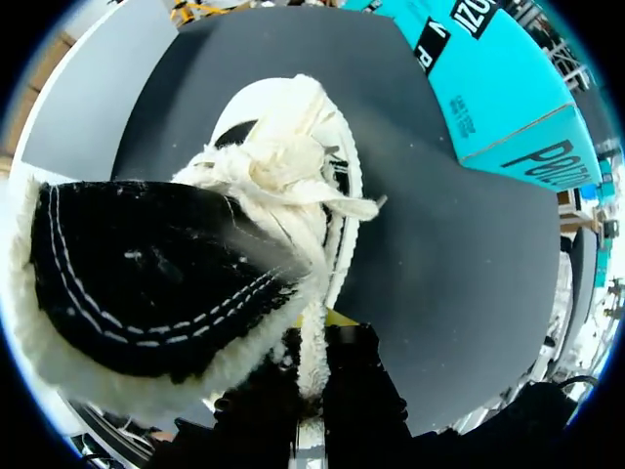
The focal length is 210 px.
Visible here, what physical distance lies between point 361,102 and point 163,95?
23.3cm

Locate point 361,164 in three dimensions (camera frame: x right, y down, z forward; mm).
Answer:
(42, -57, 166)

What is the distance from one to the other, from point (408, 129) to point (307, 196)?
0.15 metres

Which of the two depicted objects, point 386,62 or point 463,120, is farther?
point 386,62

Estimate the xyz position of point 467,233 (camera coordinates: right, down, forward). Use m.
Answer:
(0.159, 0.001, 0.168)

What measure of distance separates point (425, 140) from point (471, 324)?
0.21m

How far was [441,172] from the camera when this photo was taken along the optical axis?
170 millimetres

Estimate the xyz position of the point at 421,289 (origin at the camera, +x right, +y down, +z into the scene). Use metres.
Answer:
(0.098, 0.052, 0.162)

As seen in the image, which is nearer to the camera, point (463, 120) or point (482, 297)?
point (463, 120)

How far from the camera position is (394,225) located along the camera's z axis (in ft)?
0.54

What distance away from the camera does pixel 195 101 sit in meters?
0.16

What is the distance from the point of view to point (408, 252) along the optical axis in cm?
16.3

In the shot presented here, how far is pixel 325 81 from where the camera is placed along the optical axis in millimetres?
170

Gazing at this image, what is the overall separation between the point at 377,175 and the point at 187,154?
0.17 metres

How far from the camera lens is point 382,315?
0.16 m

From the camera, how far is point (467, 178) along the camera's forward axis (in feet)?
0.56

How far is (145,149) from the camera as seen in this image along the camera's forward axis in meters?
0.16

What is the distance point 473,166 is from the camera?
0.17 meters

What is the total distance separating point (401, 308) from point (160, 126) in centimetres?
30.3

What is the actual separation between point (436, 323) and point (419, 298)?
39 millimetres
